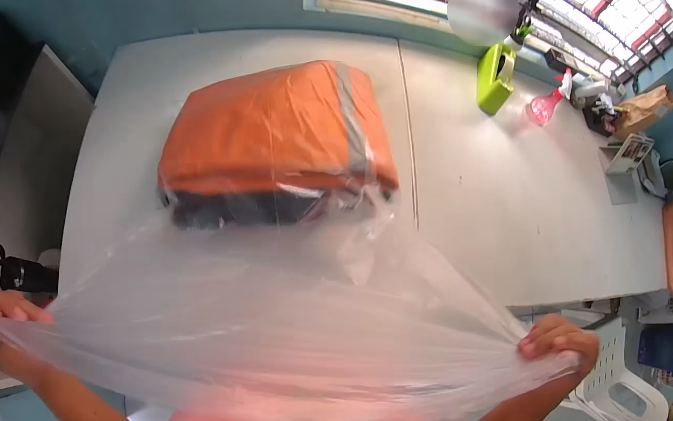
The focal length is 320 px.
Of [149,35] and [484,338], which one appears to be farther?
[149,35]

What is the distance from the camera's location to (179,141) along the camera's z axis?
16.59 inches

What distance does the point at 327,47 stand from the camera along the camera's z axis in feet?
2.351

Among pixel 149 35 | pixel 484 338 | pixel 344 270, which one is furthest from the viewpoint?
pixel 149 35

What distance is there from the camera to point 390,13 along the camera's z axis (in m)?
0.697

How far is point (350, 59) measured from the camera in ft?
2.346

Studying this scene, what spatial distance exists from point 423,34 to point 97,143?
86.4 cm

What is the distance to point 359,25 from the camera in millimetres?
716

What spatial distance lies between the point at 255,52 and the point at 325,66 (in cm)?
27.5

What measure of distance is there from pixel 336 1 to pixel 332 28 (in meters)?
0.073

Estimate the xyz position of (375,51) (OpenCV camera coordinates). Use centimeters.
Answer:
(10.6, -40.3, 73.4)

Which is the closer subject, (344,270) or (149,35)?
(344,270)

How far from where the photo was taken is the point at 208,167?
394mm

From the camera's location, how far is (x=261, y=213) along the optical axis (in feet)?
1.292

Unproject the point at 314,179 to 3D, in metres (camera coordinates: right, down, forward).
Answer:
(-0.028, -0.039, 0.402)

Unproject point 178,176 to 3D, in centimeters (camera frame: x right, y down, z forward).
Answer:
(-21.6, -5.1, 40.1)

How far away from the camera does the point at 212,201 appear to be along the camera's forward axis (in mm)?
403

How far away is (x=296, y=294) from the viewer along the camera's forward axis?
267mm

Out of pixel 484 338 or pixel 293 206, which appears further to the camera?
pixel 293 206

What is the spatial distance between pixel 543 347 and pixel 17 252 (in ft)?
3.743

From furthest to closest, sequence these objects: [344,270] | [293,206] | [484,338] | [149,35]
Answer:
1. [149,35]
2. [293,206]
3. [344,270]
4. [484,338]

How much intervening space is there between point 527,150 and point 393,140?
0.387 meters

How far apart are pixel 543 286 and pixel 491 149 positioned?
13.85 inches
